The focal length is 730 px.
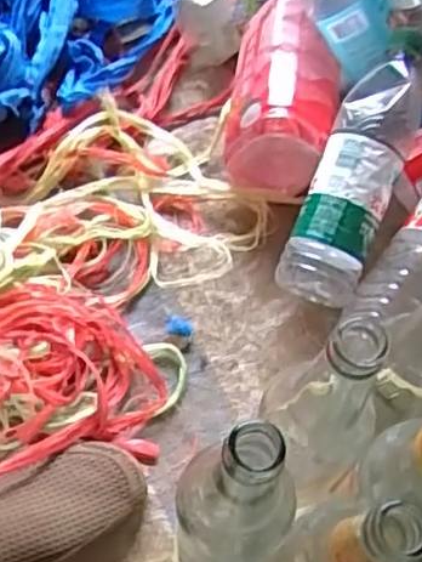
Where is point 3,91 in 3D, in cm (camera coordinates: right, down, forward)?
(-17.9, -16.1, 65.9)

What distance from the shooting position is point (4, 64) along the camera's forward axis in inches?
26.45

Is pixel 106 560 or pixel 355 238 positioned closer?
pixel 106 560

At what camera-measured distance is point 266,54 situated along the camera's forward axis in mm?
669

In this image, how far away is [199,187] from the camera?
0.687 m

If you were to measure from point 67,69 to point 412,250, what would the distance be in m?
0.382

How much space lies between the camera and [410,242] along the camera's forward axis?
1.952 feet

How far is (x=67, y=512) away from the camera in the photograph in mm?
502

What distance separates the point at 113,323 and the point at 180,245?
3.98 inches

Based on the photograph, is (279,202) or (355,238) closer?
(355,238)

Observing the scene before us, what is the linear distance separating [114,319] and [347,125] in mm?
246

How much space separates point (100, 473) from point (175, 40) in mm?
460

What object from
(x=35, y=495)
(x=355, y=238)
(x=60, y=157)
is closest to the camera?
(x=35, y=495)

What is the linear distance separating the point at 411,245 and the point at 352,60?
0.191 metres

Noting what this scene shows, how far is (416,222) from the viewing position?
0.601 m

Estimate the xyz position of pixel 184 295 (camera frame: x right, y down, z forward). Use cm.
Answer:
(-2.3, 1.4, 64.9)

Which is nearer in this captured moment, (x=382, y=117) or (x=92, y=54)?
(x=382, y=117)

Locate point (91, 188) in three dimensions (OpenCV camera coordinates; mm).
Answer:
(-108, -81, 679)

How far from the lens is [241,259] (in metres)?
0.668

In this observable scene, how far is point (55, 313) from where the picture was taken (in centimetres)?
58.8

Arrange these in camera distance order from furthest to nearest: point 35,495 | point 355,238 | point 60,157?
point 60,157, point 355,238, point 35,495

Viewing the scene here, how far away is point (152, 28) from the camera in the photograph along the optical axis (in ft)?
2.616

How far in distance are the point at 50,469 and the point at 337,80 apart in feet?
1.426
